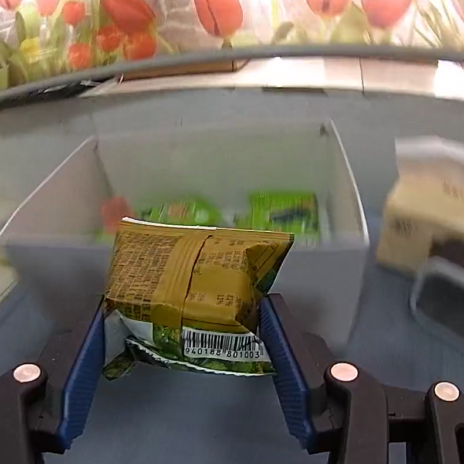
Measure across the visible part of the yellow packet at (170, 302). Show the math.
Actual size ≈ 5.0 cm
Edges: (105, 296), (257, 310)
Size in the image = √((257 − 105)² + (310 − 296)²) = 153 px
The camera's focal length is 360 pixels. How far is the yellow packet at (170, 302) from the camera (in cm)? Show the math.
Distance = focal length × actual size / size in the image = 360 × 5.0 / 153 = 11.8 cm
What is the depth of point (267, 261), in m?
0.120
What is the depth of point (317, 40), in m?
0.401
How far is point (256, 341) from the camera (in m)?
0.103
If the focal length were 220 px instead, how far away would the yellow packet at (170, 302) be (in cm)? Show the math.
Distance = focal length × actual size / size in the image = 220 × 5.0 / 153 = 7.2 cm
